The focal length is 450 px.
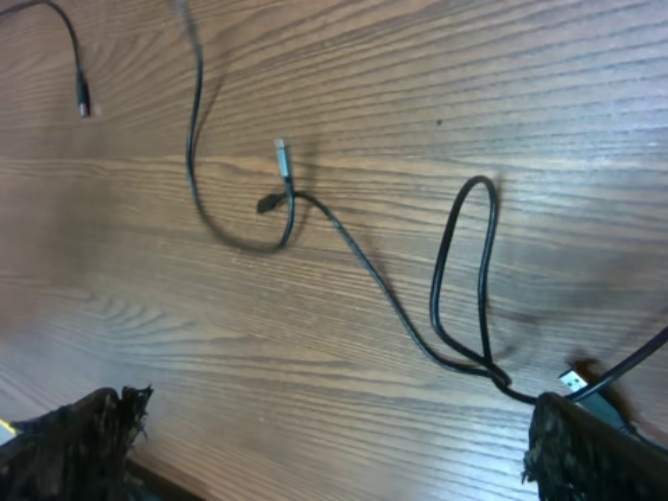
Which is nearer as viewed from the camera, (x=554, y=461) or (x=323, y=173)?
(x=554, y=461)

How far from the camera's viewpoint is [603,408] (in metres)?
0.270

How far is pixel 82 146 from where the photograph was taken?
0.520 meters

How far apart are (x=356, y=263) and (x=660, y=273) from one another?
0.193m

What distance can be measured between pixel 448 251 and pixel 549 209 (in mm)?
69

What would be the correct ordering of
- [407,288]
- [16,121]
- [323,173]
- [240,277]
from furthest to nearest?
1. [16,121]
2. [240,277]
3. [323,173]
4. [407,288]

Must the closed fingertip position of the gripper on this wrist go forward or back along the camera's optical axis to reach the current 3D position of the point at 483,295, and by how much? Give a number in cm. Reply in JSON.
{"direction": "forward", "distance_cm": 20.7}

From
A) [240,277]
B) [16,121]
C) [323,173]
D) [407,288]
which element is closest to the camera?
[407,288]

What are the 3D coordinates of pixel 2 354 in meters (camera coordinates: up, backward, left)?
(-0.163, -0.704, 0.521)

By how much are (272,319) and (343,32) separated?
24.2 cm

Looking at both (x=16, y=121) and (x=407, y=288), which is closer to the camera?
(x=407, y=288)

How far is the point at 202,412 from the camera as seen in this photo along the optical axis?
471 millimetres

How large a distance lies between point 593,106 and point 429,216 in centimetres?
11.8

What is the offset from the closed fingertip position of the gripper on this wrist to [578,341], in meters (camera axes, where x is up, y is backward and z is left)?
(-0.022, -0.182, -0.151)

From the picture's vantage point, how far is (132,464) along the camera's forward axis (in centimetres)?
54.9

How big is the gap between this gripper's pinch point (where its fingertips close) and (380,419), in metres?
0.285

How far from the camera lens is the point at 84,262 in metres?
0.549

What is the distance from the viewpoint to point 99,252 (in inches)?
20.81

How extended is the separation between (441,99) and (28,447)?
293mm

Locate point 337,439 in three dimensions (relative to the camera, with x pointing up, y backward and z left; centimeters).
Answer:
(-16.0, -38.3, -0.3)

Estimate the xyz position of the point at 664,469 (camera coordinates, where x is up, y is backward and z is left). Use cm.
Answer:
(-3.1, -6.3, -4.7)

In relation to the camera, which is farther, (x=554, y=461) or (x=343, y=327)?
(x=343, y=327)

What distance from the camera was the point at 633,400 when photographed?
10.44 inches

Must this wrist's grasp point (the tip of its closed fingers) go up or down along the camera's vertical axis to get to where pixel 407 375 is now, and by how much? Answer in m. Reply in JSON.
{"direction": "down", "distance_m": 0.060}

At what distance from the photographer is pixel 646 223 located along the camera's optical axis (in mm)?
251

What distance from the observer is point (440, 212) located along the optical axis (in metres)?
0.312
